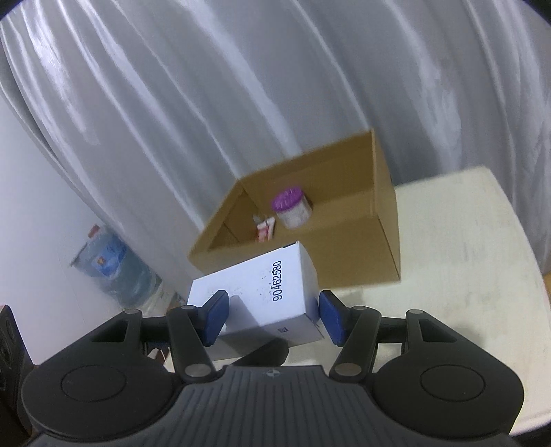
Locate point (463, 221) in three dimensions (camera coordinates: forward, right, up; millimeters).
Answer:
(264, 245, 15)

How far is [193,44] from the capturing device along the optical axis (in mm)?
435

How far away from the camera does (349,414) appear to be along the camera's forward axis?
0.040 metres

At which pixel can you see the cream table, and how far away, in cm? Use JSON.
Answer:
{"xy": [465, 275], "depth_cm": 21.7}

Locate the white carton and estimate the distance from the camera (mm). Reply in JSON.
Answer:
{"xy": [261, 292], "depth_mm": 131}

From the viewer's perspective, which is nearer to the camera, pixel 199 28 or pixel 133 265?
pixel 199 28

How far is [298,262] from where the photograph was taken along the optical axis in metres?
0.133

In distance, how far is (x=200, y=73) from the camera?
0.482 m

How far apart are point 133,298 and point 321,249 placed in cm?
105.7

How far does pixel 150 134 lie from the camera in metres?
0.589

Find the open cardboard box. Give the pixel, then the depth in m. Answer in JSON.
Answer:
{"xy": [361, 254], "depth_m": 0.261}

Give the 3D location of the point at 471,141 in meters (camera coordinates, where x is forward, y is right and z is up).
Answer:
(0.366, 0.389, 0.177)

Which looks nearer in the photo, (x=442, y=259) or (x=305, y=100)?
(x=442, y=259)

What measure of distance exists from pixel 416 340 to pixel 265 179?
0.454 meters

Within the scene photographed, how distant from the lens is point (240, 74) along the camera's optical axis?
0.462 meters

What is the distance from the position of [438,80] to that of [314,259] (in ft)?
1.327

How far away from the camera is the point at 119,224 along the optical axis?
0.875 meters

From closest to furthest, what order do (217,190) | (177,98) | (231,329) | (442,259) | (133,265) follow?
(231,329) < (442,259) < (177,98) < (217,190) < (133,265)

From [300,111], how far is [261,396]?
0.523m

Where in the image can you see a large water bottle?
[113,265]

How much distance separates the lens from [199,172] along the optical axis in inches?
26.10
